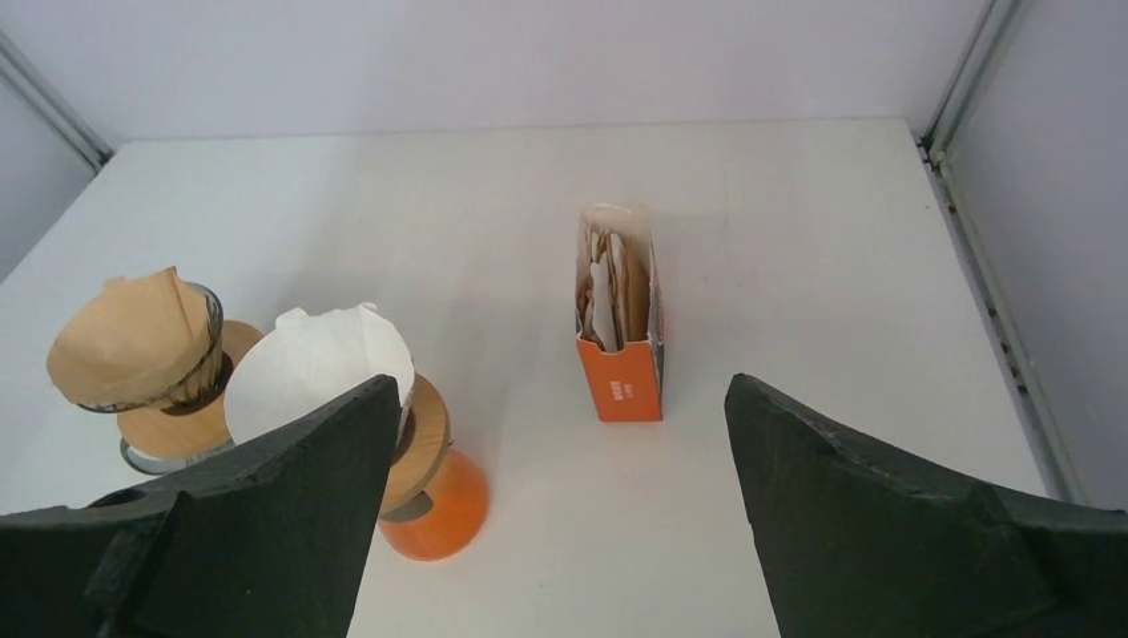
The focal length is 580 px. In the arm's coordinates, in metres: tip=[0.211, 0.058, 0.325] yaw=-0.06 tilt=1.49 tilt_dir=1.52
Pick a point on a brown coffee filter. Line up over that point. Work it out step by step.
Brown coffee filter: pixel (135, 355)
Where the gripper would land: (612, 594)
Offset right in the picture ≈ -0.335 m
Offset up in the picture ≈ 0.143 m
Picture right, in the arm's axes = (cos(yaw), sin(yaw)) = (cos(-0.06), sin(-0.06)) = (0.998, -0.060)
Picture up, in the arm's axes = (-sin(yaw), cos(yaw)) = (0.060, 0.998)
Move = offset right × picture right + offset up × picture up = -0.335 × (0.998, -0.060) + 0.143 × (0.060, 0.998) = (-0.326, 0.163) m
Target = tip + move = (0.211, 0.058) + (-0.326, 0.163) = (-0.115, 0.221) m
Length of the move = √((-0.326)² + 0.163²) = 0.364 m
Lined up already (within 0.02 m)? 0.364 ≥ 0.02, so no
